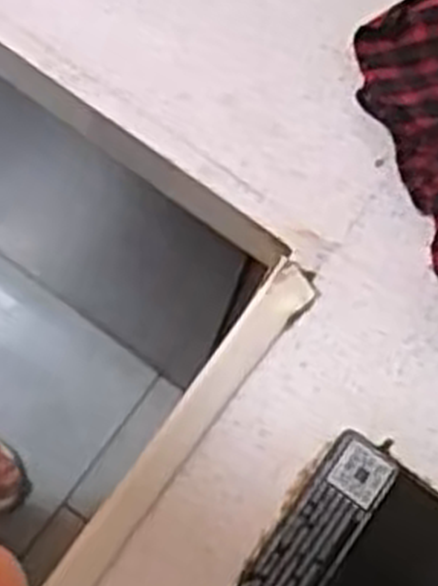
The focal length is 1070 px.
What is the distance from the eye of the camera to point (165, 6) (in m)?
0.569

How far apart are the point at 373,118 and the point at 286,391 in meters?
0.149

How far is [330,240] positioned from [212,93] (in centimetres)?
9.9

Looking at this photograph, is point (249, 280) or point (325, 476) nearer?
point (325, 476)

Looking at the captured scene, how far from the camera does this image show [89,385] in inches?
50.59

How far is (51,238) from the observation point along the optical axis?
3.489 ft

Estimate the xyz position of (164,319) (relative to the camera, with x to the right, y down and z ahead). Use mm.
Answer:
(-53, 25, 1025)

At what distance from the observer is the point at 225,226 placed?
1.840ft

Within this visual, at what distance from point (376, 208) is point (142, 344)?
610 mm

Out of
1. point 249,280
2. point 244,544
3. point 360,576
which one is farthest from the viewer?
point 360,576

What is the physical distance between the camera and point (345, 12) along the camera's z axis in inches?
22.30

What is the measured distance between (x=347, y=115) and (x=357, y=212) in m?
0.053

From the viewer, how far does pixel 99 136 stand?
569 mm

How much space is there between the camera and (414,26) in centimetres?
55.5

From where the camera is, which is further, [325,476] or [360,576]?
[360,576]

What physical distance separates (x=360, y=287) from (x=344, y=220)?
0.116 feet

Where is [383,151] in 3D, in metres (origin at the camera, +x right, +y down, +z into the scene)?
(0.084, -0.073, 0.551)

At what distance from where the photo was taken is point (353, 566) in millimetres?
688

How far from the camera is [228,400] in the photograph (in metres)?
0.516

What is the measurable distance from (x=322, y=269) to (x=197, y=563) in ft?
0.504

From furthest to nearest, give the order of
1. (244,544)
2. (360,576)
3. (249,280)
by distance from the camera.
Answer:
(360,576)
(249,280)
(244,544)

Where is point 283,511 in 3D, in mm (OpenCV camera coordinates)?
(29, 101, 506)

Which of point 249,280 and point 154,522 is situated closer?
point 154,522
